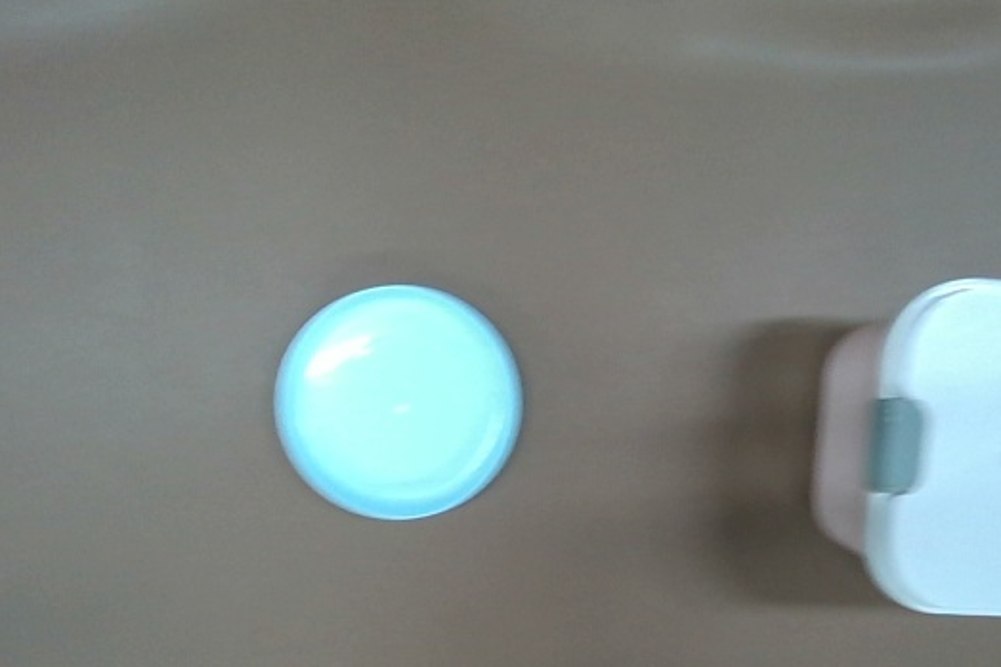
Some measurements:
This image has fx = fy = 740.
1. Judging by the image, how wide do you think the blue plate is?
19.3 cm.
2. For this image, determine the depth of the blue plate.
60.1 cm.
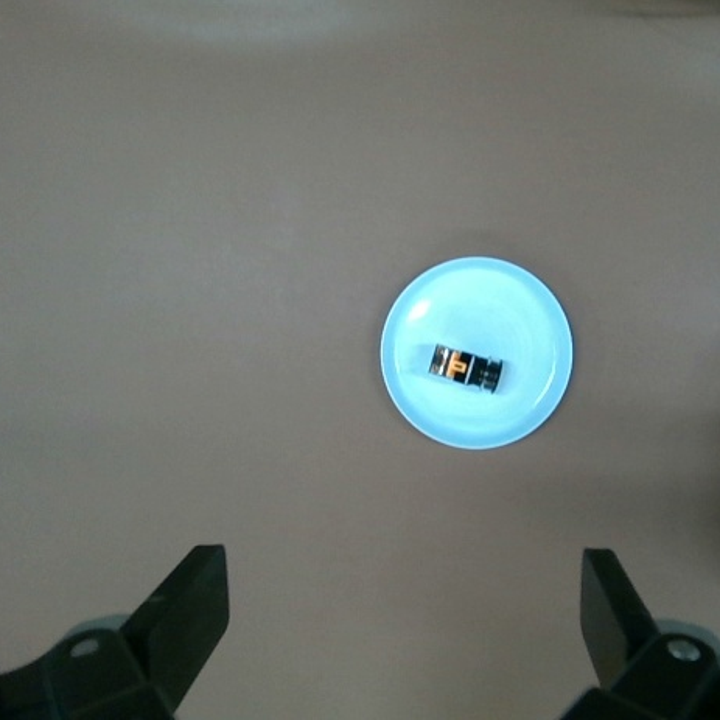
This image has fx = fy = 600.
3. For this image, determine the depth of the blue plate.
59.9 cm.
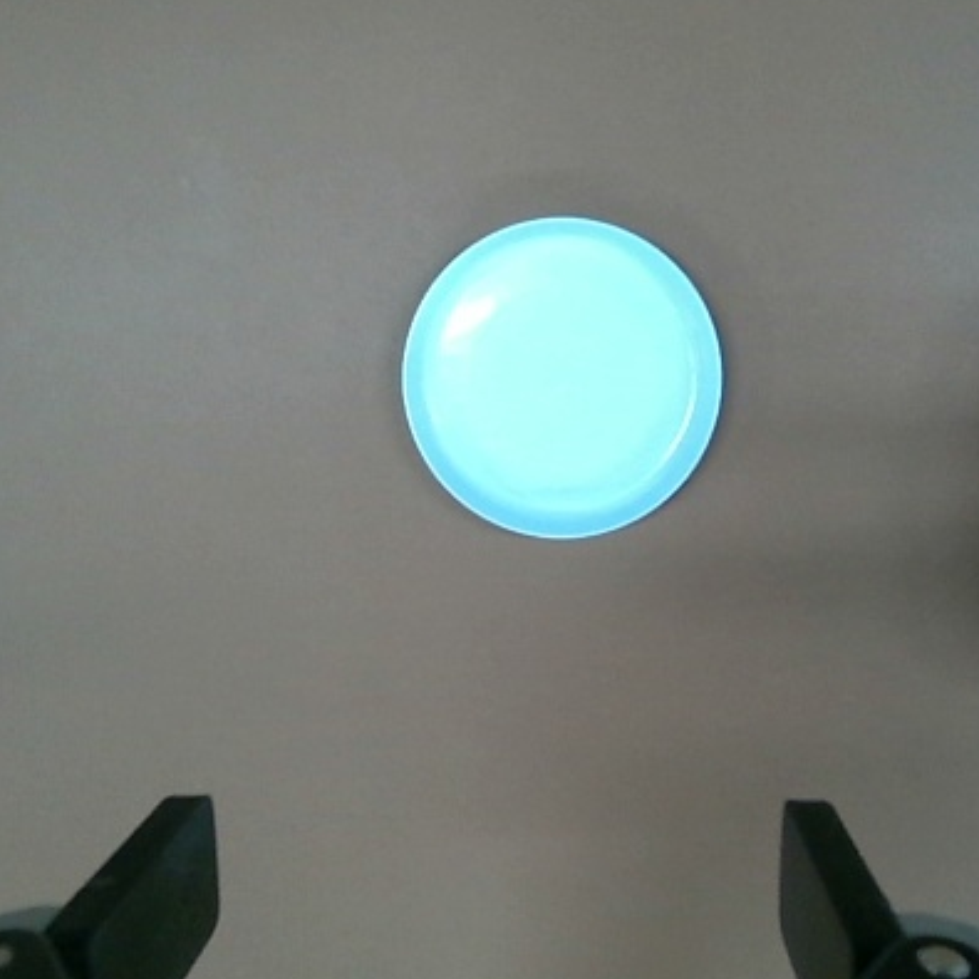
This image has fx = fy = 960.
4. For this image, determine the depth of the blue plate.
57.1 cm.
